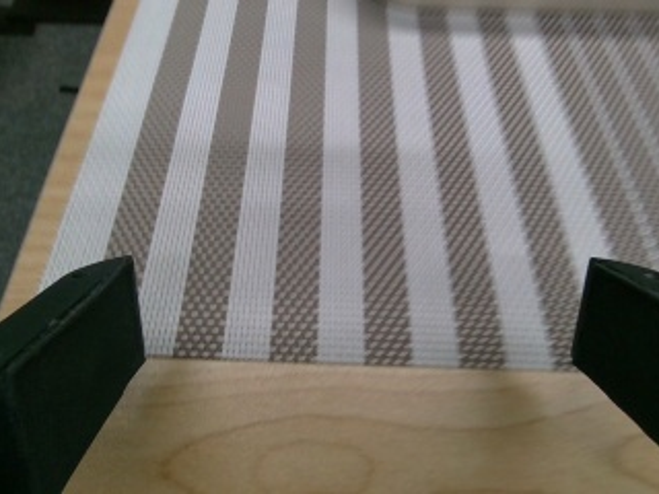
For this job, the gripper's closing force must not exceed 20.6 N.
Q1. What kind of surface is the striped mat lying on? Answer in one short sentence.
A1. It is lying on a light wooden surface with visible grain.

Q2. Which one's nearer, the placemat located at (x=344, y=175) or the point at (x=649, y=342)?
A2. the point at (x=649, y=342)

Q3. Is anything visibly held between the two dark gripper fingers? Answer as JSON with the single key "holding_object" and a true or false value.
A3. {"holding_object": false}

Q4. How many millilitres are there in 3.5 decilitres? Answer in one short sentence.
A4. There are 350 millilitres in 3.5 decilitres.

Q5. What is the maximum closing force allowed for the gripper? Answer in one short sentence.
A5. The maximum closing force allowed is 20.6 N.

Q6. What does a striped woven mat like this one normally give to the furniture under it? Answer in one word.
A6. Protection

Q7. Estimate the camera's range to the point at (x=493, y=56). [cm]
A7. about 15.9 centimeters

